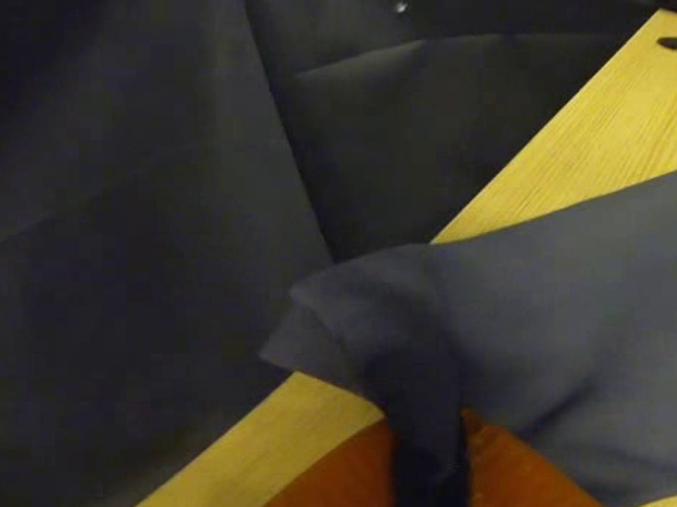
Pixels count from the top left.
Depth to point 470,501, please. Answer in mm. 95
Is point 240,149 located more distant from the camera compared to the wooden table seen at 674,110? yes
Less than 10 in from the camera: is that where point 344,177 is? no
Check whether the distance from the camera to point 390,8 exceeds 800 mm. no
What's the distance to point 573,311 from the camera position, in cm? 17.2
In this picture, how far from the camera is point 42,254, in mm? 419
